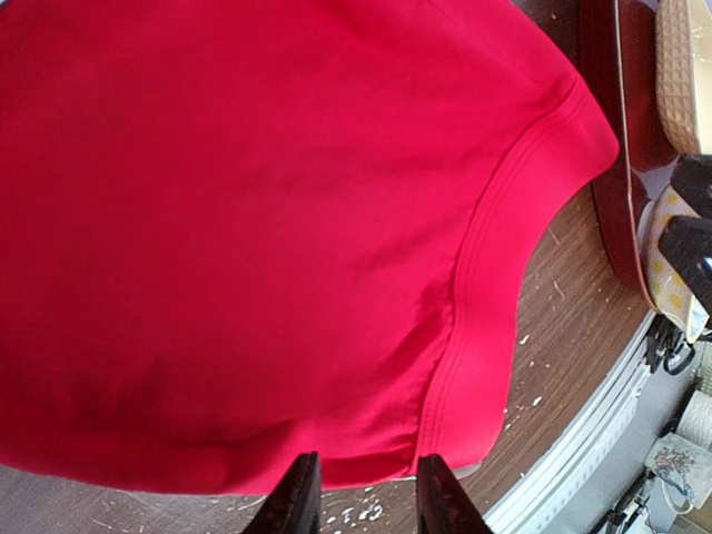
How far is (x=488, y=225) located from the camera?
4.65 inches

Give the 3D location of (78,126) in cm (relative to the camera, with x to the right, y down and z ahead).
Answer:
(-6.7, -3.5, 6.5)

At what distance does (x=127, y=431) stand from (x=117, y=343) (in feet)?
0.083

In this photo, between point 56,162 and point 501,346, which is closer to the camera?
point 56,162

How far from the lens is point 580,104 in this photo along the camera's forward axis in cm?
9.8

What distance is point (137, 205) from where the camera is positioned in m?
0.075

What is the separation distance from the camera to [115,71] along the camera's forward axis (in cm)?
6.5

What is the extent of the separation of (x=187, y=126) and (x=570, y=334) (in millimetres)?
211

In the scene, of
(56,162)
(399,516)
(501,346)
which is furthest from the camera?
(399,516)

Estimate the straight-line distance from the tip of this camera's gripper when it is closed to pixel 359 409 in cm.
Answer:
1.9

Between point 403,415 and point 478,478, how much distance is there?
0.400 ft

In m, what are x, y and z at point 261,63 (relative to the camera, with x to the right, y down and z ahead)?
(-0.026, -0.053, 0.080)

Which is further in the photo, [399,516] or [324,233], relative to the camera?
[399,516]

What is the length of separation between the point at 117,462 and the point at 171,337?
0.041m

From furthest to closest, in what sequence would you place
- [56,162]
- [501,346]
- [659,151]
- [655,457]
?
1. [655,457]
2. [659,151]
3. [501,346]
4. [56,162]

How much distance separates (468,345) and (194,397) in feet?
0.275

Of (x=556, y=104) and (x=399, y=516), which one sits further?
(x=399, y=516)

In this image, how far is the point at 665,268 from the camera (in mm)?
171

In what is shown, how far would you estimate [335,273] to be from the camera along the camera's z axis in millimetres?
99

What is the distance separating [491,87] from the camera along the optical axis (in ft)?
0.319

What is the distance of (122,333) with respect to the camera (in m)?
0.079

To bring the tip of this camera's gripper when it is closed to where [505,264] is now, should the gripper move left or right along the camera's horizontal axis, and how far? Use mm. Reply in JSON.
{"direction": "right", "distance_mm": 47}

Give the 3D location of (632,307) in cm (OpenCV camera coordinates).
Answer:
(20.5, 2.3, 23.8)

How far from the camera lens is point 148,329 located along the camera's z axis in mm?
81

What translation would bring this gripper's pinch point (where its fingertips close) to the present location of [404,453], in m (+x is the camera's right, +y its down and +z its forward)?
(0.011, 0.005, 0.018)

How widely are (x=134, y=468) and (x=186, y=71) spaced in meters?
0.103

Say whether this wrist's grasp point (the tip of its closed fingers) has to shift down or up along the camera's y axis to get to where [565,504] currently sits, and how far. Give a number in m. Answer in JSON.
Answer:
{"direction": "down", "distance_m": 0.173}
